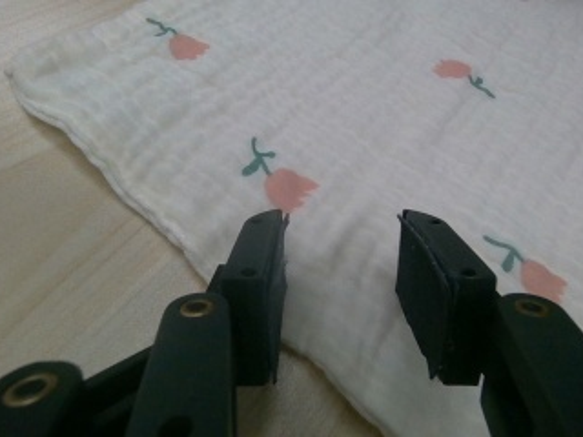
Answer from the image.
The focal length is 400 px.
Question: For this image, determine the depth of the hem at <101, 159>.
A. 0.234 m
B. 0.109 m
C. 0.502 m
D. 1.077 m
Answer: B

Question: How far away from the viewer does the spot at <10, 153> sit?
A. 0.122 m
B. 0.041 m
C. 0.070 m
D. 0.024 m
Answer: A

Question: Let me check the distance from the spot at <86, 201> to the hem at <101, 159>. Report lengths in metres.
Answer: 0.016 m

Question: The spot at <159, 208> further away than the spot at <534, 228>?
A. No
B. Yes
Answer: A

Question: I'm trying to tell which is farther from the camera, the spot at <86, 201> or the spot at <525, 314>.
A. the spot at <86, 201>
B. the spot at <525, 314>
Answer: A

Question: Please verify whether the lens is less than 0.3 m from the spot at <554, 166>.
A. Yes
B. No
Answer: A

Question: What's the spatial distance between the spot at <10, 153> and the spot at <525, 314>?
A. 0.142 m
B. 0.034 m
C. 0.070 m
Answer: A

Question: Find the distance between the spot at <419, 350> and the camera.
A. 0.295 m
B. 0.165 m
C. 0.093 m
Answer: C

